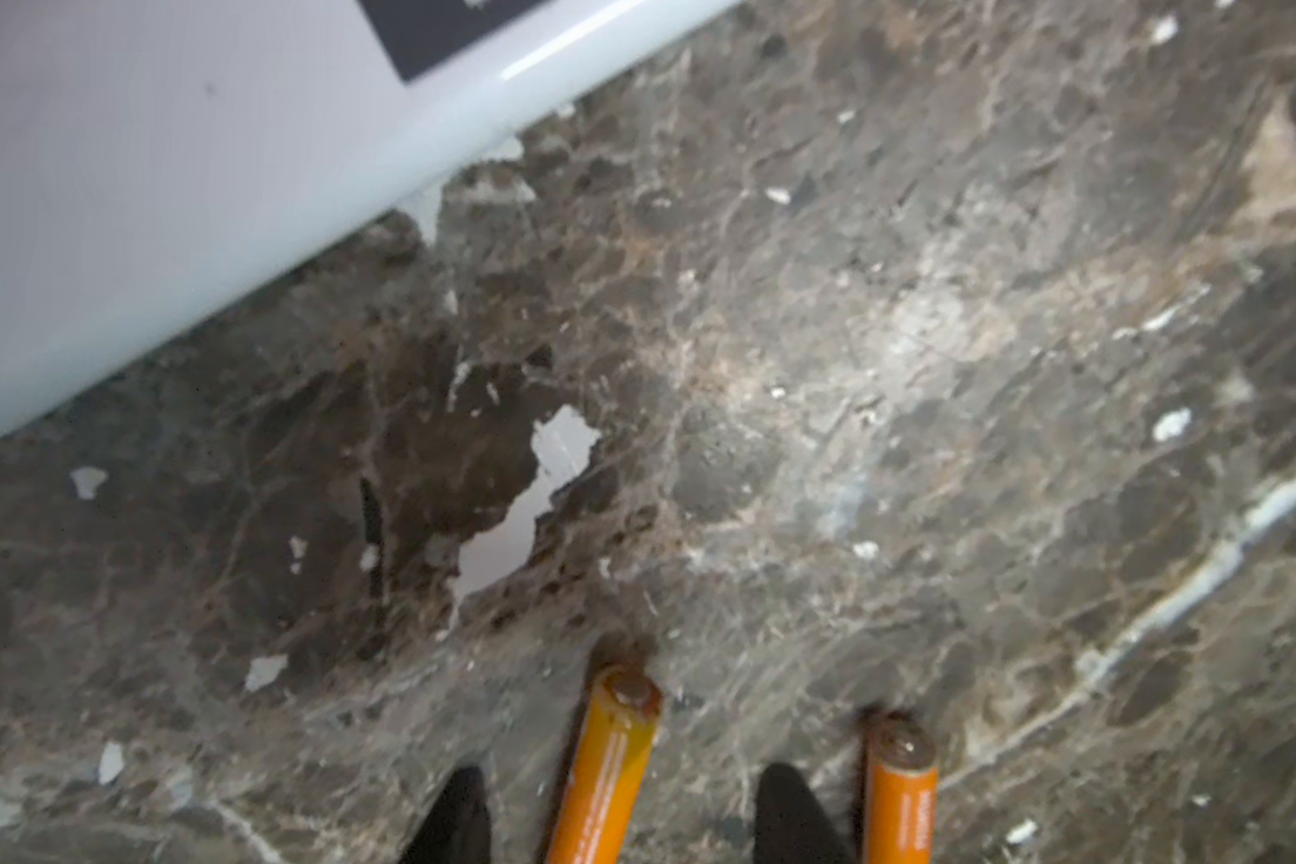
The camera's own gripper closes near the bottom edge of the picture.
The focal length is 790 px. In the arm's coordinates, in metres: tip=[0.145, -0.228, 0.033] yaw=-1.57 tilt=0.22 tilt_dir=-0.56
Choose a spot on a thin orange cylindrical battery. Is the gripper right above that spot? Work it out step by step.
Thin orange cylindrical battery: at (628, 700)
Where the gripper would land: (592, 705)
Gap right in the picture ~ 0.006 m
Gap up in the picture ~ 0.000 m
Picture right, in the arm's axes = (cos(yaw), sin(yaw)) = (cos(-1.57), sin(-1.57)) = (0.001, -1.000)
Picture up, in the arm's axes = (-sin(yaw), cos(yaw)) = (1.000, 0.001)
Move = gap right * picture right + gap up * picture up = 0.006 * (0.001, -1.000) + 0.000 * (1.000, 0.001) = (0.000, -0.006) m
Goal = tip + move = (0.145, -0.228) + (0.000, -0.006) = (0.145, -0.234) m
Length of the move = sqrt(0.000**2 + (-0.006)**2) = 0.006 m
Lined up (within 0.02 m)? 0.006 < 0.02, so yes
